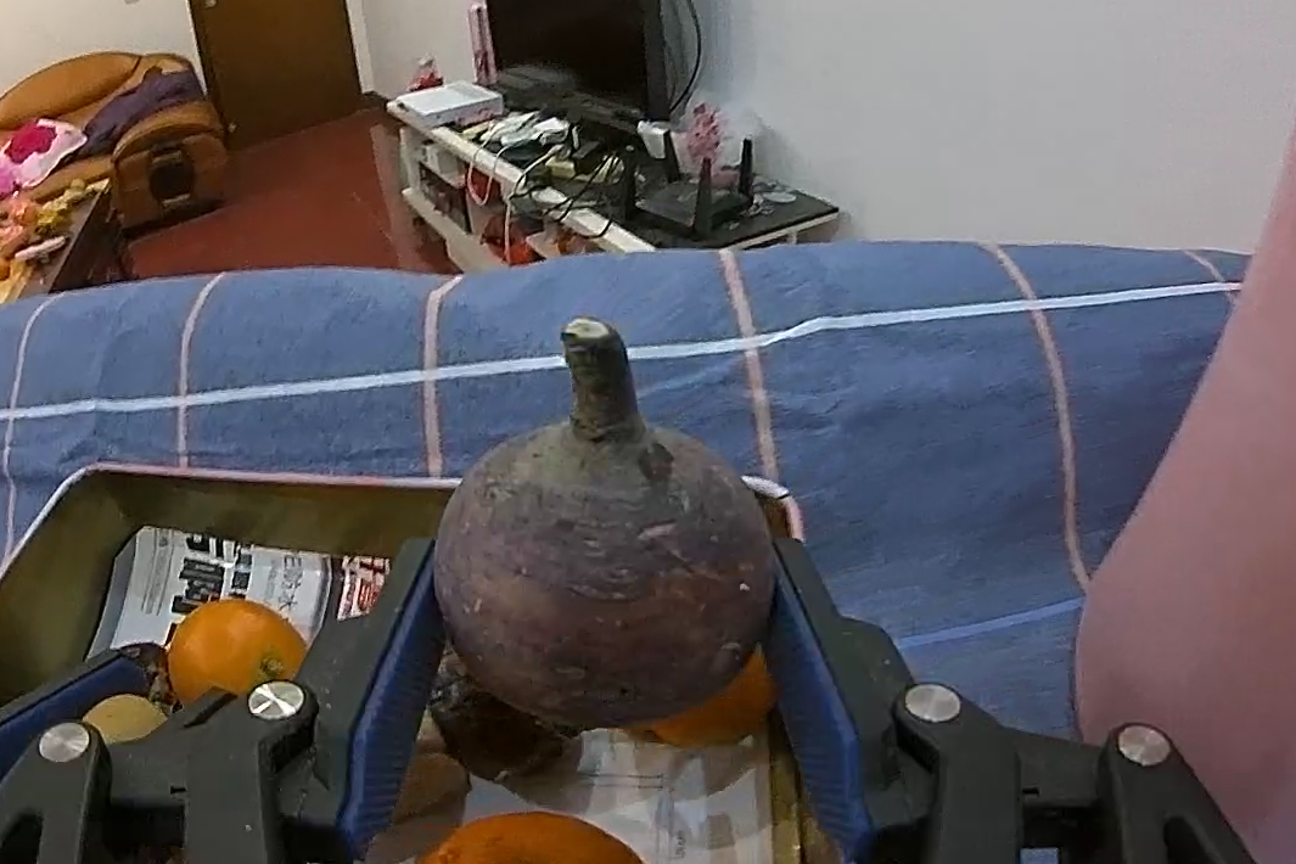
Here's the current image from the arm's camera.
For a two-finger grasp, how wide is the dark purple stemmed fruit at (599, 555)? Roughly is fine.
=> 5 cm
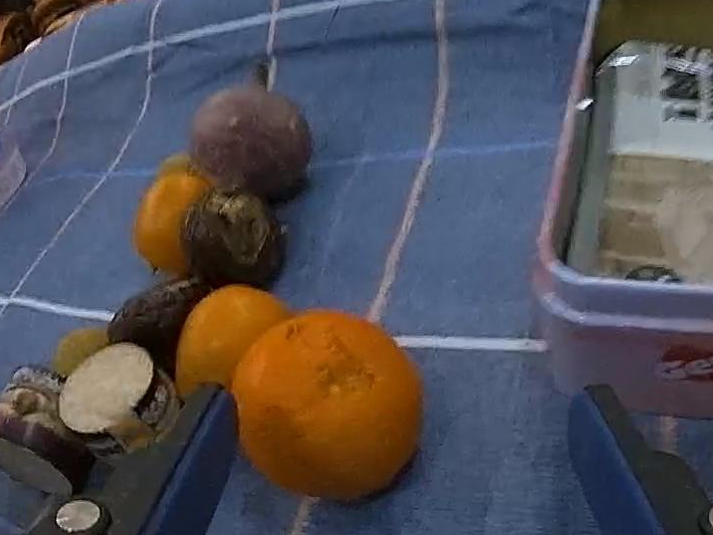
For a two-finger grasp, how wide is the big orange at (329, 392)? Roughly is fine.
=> 5 cm
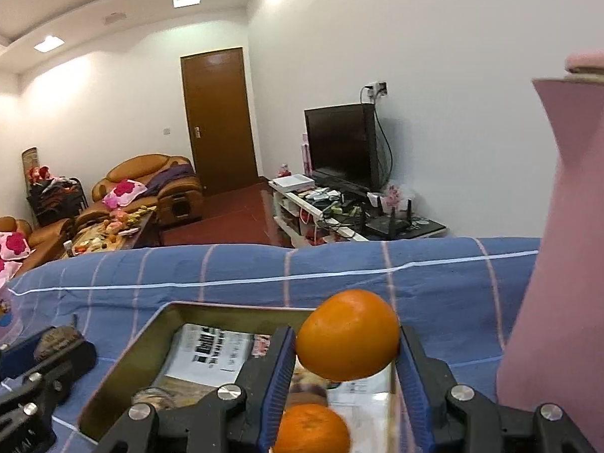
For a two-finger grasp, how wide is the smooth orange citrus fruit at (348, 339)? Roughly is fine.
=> 4 cm
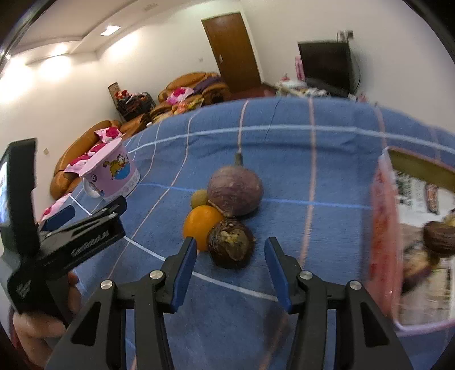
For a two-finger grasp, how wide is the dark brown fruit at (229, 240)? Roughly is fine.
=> 4 cm
